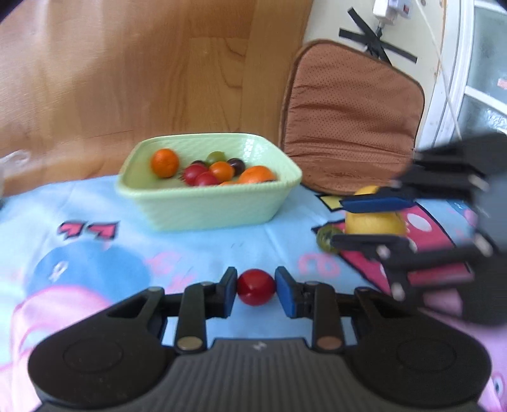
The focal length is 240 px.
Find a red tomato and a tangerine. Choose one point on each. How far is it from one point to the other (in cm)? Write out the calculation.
Red tomato: pixel (256, 286), depth ≈ 13.7 cm
Tangerine: pixel (164, 162), depth ≈ 27.7 cm
Gap across the image ≈ 16.2 cm
Depth gap = 27.7 - 13.7 = 14.0 cm
Straight-line distance = sqrt(gap across the image^2 + depth gap^2) = sqrt(16.2^2 + 14.0^2) = 21.4 cm
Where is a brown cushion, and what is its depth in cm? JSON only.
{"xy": [352, 112], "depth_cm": 38.9}
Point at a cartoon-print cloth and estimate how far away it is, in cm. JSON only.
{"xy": [78, 249], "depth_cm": 17.3}
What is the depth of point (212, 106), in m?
0.34
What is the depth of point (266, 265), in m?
0.19
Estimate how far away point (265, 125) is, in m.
0.39
